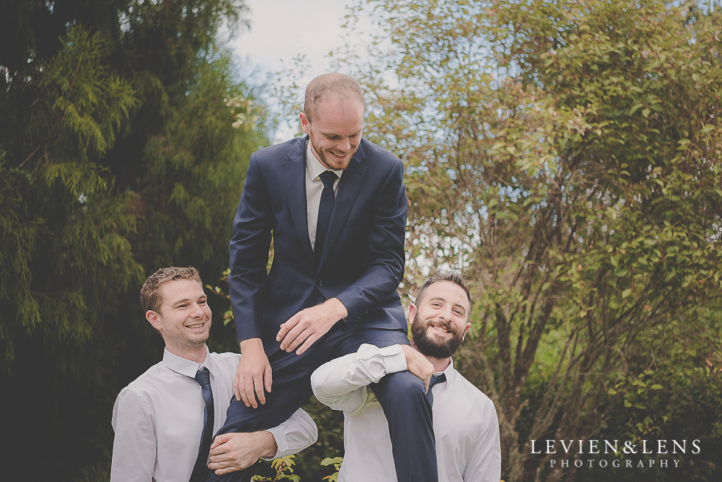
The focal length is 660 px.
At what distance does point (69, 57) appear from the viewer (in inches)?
221

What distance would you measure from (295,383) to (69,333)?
12.5ft

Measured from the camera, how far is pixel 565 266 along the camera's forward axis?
205 inches

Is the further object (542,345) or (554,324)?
(542,345)

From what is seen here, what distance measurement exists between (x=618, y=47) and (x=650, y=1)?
1.61 feet

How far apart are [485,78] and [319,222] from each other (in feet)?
9.90

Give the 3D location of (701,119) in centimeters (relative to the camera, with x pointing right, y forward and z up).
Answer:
(265, 514, 95)

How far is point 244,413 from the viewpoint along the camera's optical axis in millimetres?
2707

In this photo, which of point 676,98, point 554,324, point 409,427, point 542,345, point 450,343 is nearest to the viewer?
point 409,427

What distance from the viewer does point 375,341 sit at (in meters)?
2.65

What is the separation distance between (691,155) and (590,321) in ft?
5.53

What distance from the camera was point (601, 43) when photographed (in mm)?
5316

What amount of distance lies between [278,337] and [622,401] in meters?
4.94

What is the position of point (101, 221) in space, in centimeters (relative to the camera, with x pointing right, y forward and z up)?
(-231, 587, 17)

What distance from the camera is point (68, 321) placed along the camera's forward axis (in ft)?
18.4

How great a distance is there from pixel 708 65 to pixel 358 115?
12.8ft

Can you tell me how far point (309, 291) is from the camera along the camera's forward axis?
2.73 metres

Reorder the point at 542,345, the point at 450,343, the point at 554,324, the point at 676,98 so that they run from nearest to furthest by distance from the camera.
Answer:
the point at 450,343
the point at 676,98
the point at 554,324
the point at 542,345

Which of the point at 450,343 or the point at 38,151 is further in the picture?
the point at 38,151

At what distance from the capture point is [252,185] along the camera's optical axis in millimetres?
2758

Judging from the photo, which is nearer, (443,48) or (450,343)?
(450,343)

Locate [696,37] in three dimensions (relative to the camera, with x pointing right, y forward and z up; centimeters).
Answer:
(284, 557, 172)

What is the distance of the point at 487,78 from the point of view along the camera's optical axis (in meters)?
5.20
